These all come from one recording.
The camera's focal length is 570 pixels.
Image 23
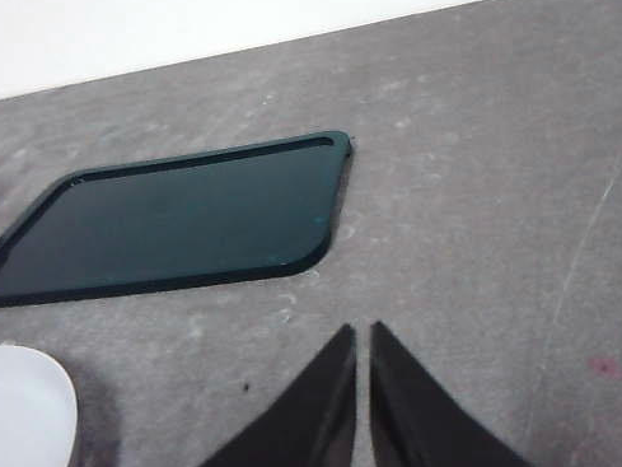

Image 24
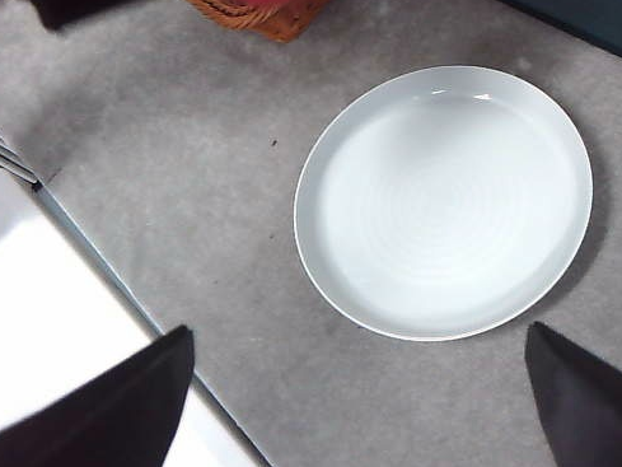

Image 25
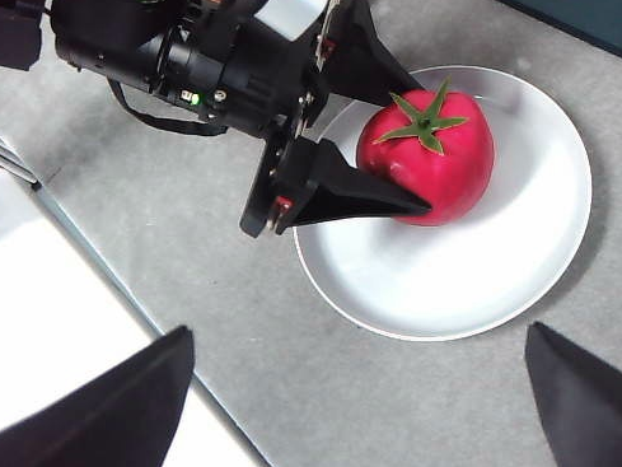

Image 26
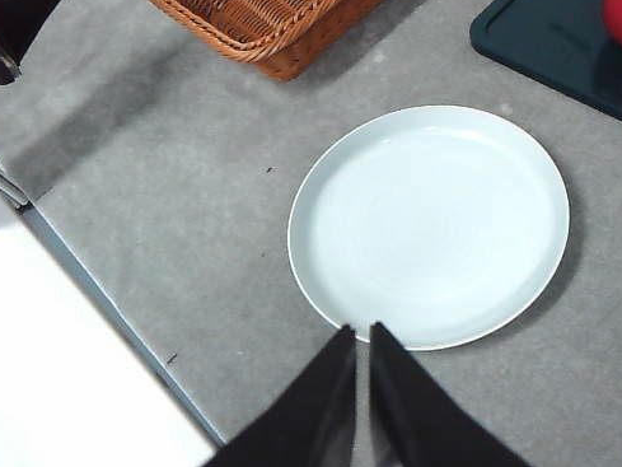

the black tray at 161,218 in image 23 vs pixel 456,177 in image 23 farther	black tray at 161,218 in image 23
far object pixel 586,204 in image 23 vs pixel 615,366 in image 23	pixel 586,204 in image 23
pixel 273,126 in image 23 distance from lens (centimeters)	51.1
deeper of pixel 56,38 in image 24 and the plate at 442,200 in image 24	pixel 56,38 in image 24
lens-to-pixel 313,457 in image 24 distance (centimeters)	34.0
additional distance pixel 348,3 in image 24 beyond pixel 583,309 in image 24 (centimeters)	15.2
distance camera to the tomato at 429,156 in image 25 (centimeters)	29.7
